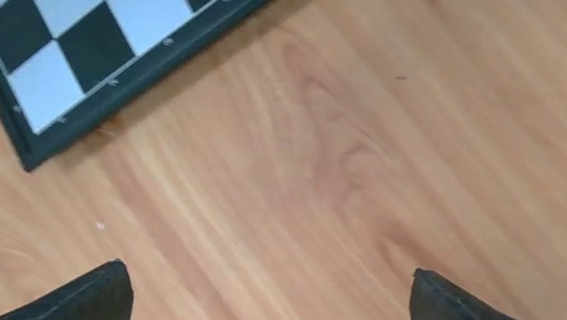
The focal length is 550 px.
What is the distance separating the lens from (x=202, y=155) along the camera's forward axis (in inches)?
11.28

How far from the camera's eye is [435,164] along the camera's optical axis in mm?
253

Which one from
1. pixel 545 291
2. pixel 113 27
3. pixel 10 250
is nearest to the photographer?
pixel 545 291

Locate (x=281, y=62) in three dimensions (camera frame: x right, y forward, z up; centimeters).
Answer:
(-0.1, 27.7, 4.8)

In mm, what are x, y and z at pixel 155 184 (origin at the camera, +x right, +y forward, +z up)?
(-68, 294, -14)

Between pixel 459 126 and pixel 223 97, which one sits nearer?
pixel 459 126

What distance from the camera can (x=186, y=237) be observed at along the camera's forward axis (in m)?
0.286

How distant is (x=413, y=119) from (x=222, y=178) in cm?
9.9

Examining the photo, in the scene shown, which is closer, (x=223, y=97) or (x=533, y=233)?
(x=533, y=233)

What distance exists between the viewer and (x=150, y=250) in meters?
0.292

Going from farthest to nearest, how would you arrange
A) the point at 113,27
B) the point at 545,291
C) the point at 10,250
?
the point at 10,250, the point at 113,27, the point at 545,291

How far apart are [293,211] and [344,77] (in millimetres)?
69

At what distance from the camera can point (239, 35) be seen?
28.5cm

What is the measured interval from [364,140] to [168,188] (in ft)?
0.348

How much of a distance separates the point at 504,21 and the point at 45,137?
0.759 ft

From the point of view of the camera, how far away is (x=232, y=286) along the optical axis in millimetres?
277

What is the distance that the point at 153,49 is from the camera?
0.901 ft

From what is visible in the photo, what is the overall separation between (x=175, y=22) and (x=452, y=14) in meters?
0.130

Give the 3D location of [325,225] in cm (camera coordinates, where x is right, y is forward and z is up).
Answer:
(2.0, 26.6, -3.2)

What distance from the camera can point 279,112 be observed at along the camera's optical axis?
27.6 cm

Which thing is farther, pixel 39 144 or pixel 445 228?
pixel 39 144

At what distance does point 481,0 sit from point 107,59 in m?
0.181

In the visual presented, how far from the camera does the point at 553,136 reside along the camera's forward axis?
23.9cm
